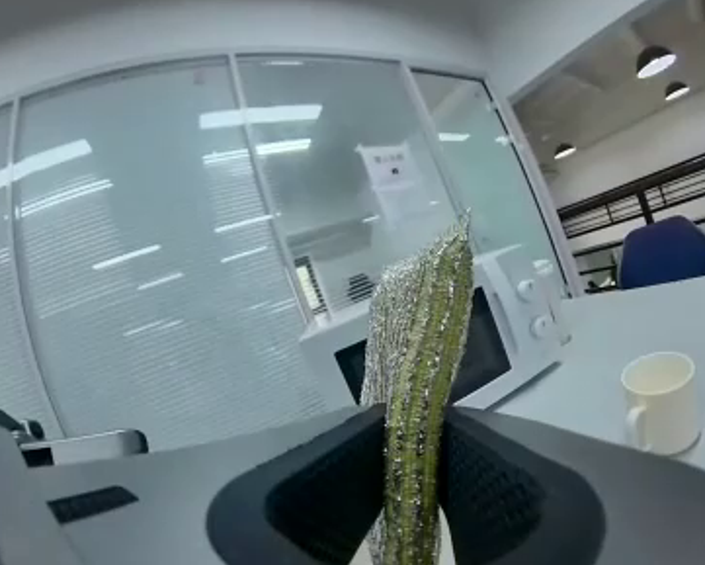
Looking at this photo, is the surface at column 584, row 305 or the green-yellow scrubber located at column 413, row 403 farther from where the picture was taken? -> the surface at column 584, row 305
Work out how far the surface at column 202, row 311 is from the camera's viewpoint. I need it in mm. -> approx. 1110 millimetres
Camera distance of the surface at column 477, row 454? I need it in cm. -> approx. 7.2 centimetres
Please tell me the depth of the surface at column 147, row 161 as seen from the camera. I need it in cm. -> approx. 109.3 centimetres
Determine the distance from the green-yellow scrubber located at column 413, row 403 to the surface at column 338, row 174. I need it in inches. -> approx. 56.4 inches
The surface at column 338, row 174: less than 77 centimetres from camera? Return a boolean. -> false
